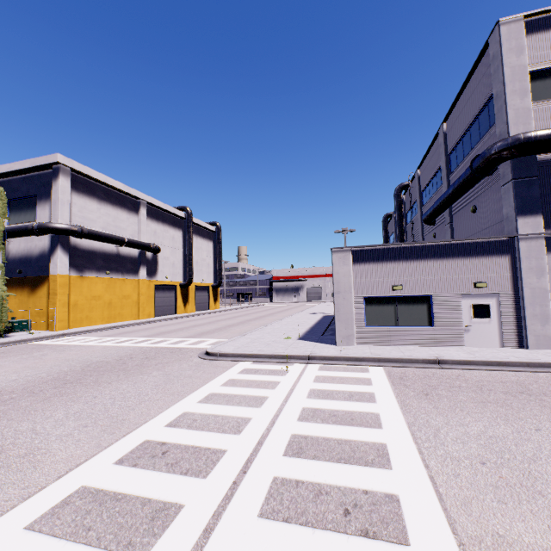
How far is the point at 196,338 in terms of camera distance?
19.1 m

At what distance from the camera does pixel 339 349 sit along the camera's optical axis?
12.8m

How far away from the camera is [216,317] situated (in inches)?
1475

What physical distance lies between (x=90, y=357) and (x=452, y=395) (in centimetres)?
1566

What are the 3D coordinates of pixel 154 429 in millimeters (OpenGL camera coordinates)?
(-2725, -3462, -6207)

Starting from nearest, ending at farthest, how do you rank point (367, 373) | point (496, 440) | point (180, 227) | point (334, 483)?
point (334, 483)
point (496, 440)
point (367, 373)
point (180, 227)

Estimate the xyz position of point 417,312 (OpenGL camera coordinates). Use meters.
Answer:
(6.84, -1.80, -13.23)

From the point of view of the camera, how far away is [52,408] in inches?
298

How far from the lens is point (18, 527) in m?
3.62

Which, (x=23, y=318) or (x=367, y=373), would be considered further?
(x=23, y=318)

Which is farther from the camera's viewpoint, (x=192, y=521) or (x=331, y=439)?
(x=331, y=439)

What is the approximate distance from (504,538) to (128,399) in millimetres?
8490

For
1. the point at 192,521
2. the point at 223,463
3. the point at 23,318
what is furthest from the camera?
the point at 23,318

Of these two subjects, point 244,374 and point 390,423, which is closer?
point 390,423

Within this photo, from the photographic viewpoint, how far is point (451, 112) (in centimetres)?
1916

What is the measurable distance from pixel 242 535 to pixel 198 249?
47.4 meters

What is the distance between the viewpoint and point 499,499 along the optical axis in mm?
3848

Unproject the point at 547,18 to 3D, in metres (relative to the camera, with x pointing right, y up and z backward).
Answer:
(12.26, 11.57, -12.40)

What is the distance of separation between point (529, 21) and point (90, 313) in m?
37.2

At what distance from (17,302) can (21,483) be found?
29.7 meters

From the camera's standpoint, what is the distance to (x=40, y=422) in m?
6.73

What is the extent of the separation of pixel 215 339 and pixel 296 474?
14.7 m

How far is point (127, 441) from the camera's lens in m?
5.72
